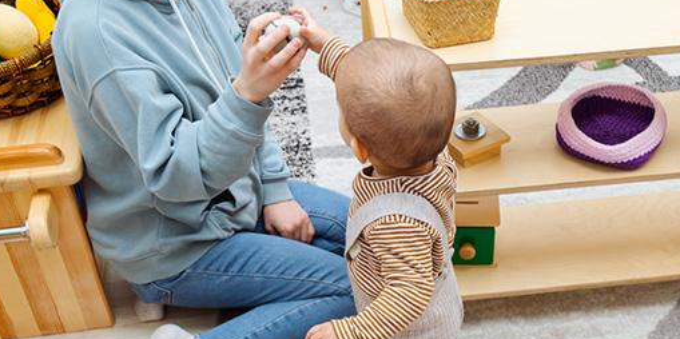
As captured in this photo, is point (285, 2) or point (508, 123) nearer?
point (508, 123)

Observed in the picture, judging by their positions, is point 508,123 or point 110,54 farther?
point 508,123

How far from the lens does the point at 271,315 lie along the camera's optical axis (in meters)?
1.68

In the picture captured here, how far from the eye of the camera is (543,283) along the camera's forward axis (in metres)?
1.74

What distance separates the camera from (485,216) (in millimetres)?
1684

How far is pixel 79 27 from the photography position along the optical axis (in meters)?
1.35

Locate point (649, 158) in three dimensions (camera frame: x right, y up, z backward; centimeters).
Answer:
(57, 2, -163)

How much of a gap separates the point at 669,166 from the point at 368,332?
0.76 metres

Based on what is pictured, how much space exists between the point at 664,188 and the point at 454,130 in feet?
2.33

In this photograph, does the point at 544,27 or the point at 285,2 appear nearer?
the point at 544,27

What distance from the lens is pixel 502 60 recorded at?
1.37m

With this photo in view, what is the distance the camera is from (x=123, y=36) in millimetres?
1361

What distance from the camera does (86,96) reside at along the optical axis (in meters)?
1.42

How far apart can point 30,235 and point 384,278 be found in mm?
601

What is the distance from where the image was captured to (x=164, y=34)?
1441 millimetres

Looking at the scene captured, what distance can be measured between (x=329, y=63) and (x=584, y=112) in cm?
65

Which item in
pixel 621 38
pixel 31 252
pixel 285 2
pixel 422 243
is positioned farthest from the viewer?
pixel 285 2

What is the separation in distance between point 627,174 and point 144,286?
91 centimetres

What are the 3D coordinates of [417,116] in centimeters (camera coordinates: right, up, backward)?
(9, 6, -109)

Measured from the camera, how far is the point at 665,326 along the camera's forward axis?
1761mm

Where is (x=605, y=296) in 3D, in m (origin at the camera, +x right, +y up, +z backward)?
(0.54, -0.26, -1.83)

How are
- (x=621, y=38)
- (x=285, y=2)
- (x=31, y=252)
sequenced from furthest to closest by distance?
(x=285, y=2)
(x=31, y=252)
(x=621, y=38)

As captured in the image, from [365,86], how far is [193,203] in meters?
0.58
